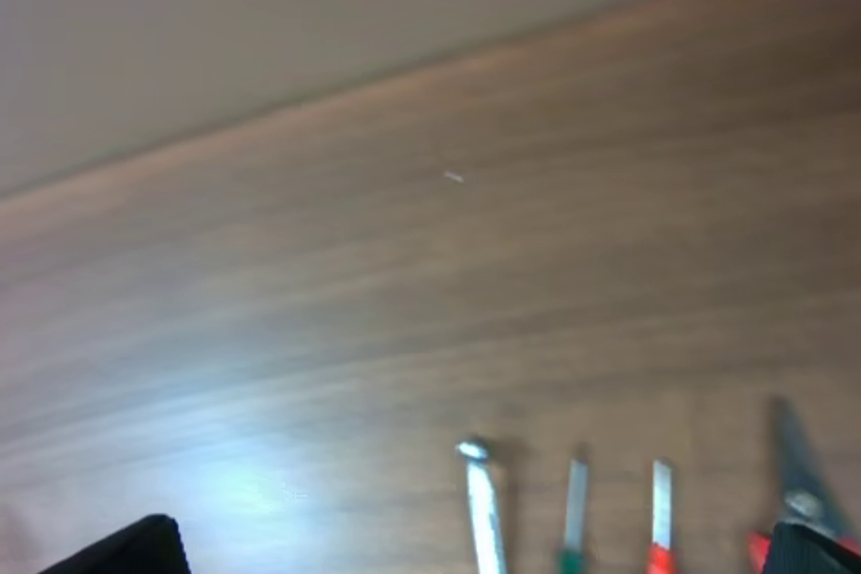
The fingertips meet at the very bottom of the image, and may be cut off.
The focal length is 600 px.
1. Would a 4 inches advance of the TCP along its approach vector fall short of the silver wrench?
yes
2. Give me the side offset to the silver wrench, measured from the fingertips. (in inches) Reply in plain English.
The off-center distance of the silver wrench from the gripper centerline is 0.2 inches right.
